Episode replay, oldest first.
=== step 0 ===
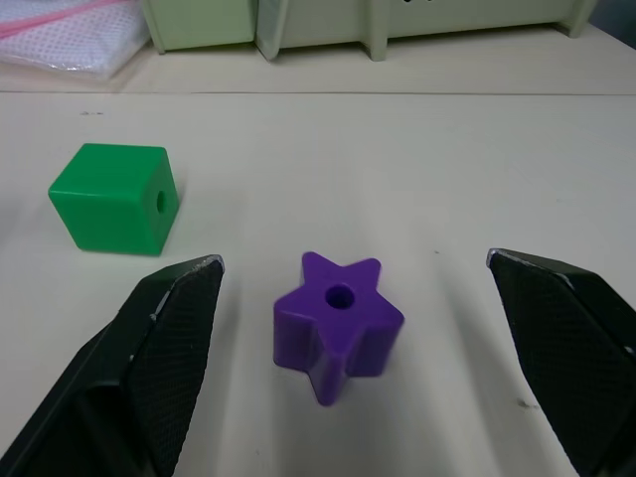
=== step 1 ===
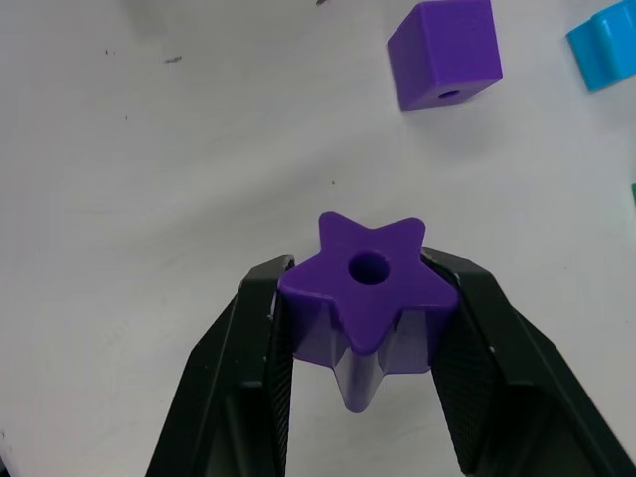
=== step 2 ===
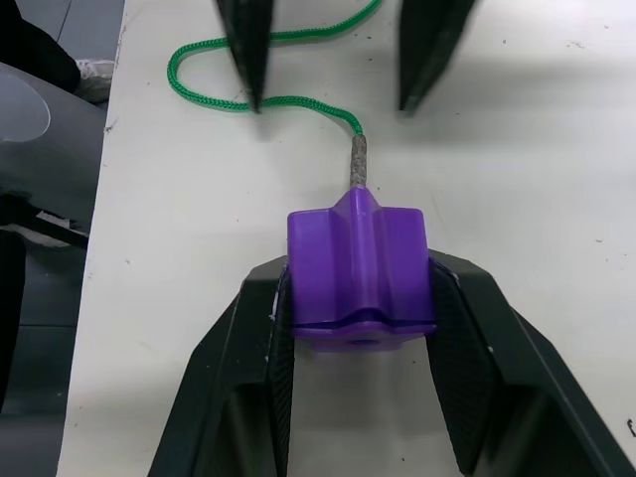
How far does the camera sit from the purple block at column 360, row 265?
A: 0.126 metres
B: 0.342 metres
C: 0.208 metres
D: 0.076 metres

D

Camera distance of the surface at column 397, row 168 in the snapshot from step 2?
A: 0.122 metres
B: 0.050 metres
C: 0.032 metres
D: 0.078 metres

A

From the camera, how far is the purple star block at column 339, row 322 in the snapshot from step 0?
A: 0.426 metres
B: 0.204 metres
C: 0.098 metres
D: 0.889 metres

C

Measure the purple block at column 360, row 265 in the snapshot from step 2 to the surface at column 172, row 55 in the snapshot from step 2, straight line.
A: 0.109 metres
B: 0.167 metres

A

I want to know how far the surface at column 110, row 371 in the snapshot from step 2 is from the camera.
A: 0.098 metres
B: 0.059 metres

A

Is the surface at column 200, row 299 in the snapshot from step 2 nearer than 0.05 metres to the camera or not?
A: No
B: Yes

A

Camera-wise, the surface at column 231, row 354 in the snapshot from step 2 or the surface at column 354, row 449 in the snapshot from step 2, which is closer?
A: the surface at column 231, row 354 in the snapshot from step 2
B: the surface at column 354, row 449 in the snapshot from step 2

A

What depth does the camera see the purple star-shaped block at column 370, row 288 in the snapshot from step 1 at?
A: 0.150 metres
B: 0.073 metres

B

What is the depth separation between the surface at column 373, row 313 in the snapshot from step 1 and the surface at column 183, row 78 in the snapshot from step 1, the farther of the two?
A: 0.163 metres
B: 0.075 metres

B

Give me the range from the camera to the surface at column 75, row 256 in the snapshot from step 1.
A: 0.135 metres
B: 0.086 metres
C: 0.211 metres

A

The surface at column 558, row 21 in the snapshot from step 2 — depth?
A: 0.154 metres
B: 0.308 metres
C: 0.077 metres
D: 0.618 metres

A

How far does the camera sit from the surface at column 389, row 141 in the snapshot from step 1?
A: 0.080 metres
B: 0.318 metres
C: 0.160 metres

C

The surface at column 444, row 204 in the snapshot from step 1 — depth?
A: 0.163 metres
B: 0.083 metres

A

